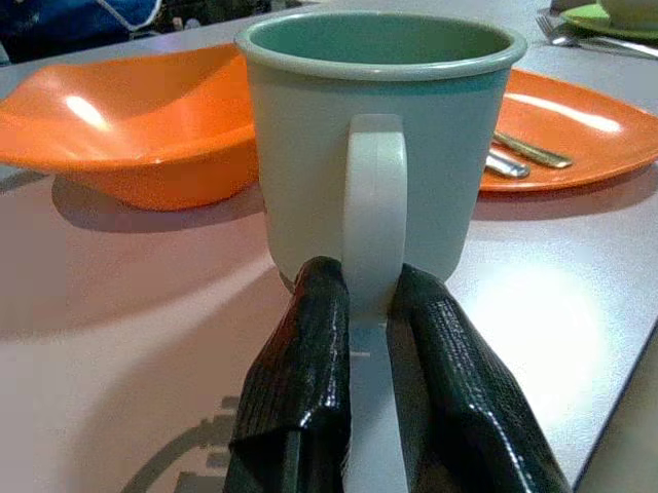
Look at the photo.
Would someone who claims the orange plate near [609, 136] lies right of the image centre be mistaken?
no
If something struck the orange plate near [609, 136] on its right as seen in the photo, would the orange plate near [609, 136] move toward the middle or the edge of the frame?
the middle
